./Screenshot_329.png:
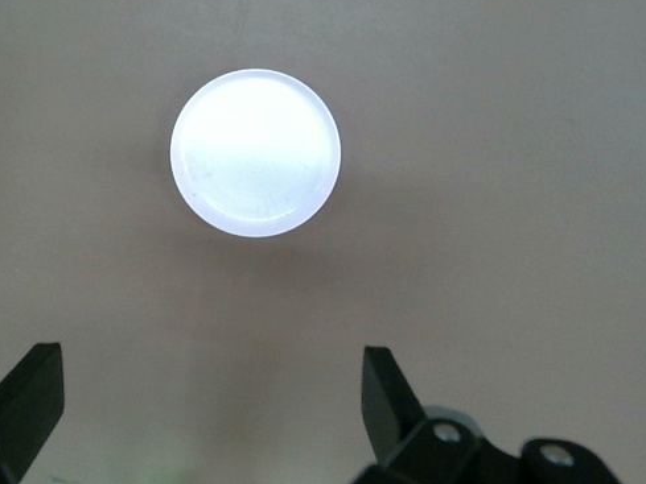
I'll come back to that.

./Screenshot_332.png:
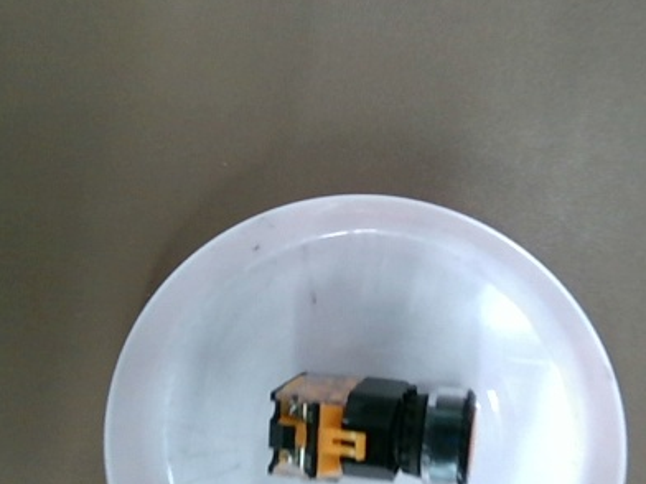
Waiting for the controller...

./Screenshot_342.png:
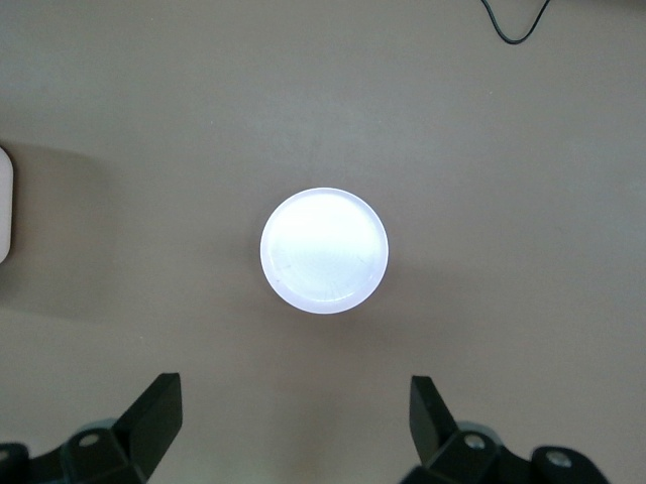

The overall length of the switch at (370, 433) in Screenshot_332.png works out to 7 cm.
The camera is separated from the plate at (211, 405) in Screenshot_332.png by 24 cm.
